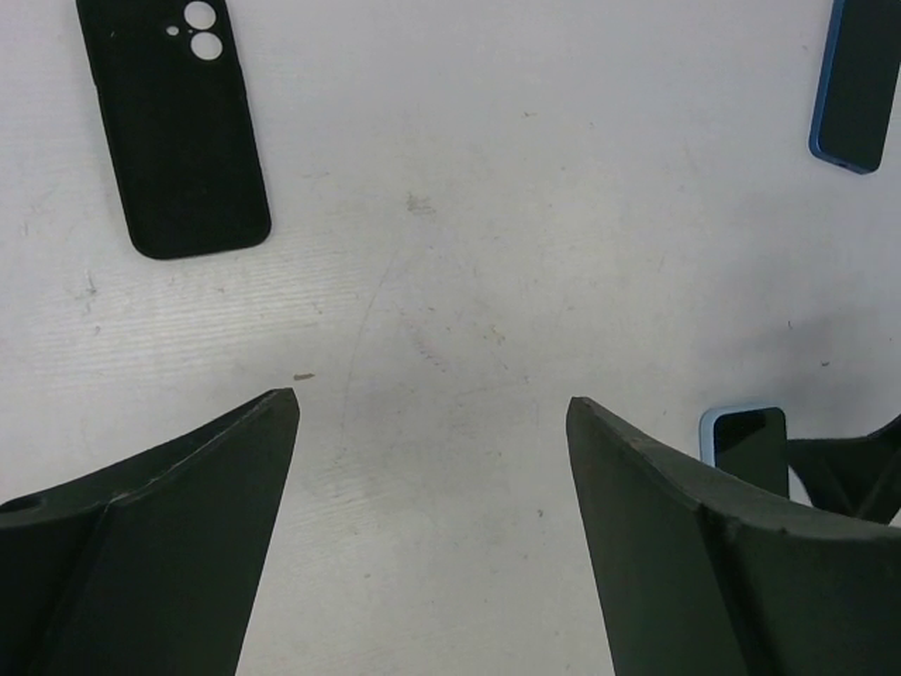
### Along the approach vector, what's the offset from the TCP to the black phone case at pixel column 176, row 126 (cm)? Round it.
21 centimeters from the fingertips.

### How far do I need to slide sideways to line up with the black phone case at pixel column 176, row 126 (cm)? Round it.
15 centimeters left.

